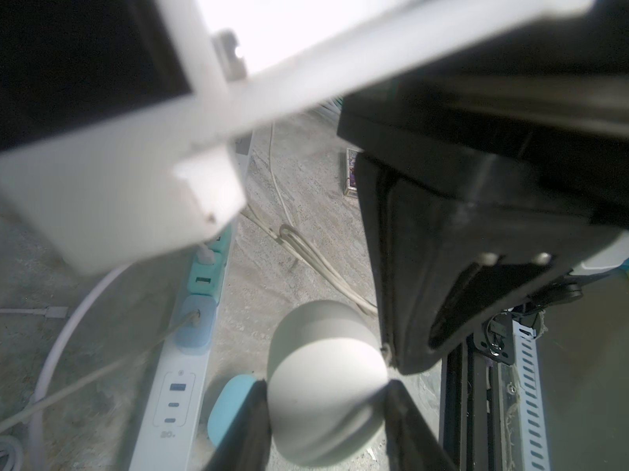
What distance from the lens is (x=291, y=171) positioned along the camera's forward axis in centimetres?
43.3

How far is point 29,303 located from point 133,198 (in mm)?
352

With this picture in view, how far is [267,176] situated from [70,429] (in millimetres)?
335

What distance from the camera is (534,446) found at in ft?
1.045

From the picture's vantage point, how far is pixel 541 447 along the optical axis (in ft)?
1.053

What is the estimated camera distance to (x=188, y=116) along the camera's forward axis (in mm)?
34

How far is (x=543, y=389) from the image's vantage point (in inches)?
14.16

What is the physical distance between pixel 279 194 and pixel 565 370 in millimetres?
502

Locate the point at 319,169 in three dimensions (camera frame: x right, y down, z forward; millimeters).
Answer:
(8, -104, 451)

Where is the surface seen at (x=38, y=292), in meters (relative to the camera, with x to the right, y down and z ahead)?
(-0.278, 0.054, 0.276)

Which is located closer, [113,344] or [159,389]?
[159,389]

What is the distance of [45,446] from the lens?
227 mm

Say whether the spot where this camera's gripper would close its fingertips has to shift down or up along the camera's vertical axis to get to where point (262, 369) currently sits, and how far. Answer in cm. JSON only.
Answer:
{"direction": "down", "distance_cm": 8.7}

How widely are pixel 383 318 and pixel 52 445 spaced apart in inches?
12.23

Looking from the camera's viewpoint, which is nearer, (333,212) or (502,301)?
(502,301)

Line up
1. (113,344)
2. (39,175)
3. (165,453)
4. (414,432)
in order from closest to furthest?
1. (39,175)
2. (414,432)
3. (165,453)
4. (113,344)

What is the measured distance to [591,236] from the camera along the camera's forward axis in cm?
6.2

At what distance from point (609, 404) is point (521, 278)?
0.538m

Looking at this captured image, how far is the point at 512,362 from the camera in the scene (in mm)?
360

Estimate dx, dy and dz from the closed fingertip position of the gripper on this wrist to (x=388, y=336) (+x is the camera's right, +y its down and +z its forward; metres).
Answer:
(0.024, -0.017, 0.004)

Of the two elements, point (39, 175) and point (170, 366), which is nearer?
point (39, 175)

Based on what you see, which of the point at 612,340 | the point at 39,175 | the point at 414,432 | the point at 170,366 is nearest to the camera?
the point at 39,175

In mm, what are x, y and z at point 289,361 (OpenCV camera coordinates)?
(-7, 35, 79)

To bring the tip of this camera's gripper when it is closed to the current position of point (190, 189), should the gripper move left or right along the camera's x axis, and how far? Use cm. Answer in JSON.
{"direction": "left", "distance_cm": 2.2}

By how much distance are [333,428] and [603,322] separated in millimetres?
639

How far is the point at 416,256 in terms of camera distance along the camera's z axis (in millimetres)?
68

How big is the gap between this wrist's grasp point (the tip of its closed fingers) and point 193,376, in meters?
0.204
